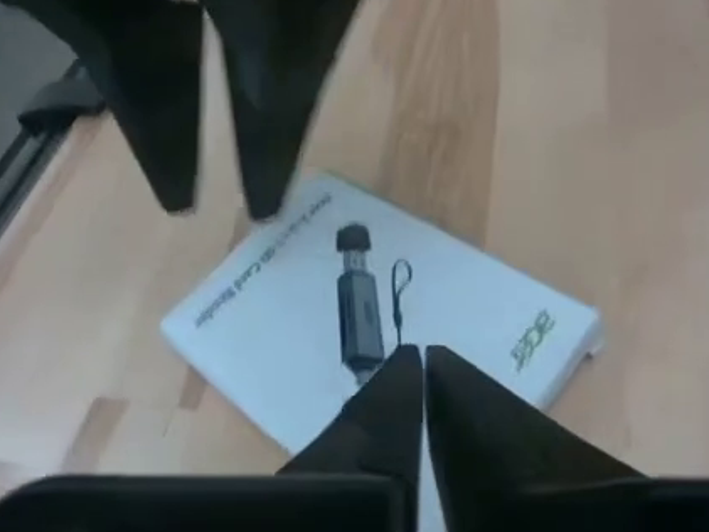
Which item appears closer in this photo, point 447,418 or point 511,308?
point 447,418

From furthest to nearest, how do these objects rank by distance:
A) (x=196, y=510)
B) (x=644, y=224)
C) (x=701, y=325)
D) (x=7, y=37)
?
(x=7, y=37) > (x=644, y=224) > (x=701, y=325) > (x=196, y=510)

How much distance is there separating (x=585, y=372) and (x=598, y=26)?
6.69 inches

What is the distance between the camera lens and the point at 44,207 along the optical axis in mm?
273

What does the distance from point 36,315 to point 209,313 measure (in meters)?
0.094

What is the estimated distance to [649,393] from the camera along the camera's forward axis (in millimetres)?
150

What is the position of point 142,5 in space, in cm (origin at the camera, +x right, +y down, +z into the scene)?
(-6.5, -8.0, 16.9)

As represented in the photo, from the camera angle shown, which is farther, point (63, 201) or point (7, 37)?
point (7, 37)

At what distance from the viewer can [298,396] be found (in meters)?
0.166

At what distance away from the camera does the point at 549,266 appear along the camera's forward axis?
181mm

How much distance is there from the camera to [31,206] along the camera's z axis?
276 millimetres

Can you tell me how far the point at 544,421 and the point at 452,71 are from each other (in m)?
0.213

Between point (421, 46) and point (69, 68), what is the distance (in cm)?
21.1

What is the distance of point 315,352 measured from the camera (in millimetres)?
172

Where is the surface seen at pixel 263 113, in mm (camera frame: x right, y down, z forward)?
(-24, -41, 147)

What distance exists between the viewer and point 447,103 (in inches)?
9.46

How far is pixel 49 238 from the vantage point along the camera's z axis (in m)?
0.259

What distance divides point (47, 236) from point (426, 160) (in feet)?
0.589

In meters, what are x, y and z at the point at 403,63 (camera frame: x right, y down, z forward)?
(0.024, -0.098, 0.265)

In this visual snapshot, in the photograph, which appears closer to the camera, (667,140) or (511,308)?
(511,308)

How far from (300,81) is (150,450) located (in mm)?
127

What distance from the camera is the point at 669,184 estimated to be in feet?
0.613

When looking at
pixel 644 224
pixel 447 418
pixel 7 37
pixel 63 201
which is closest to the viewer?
pixel 447 418
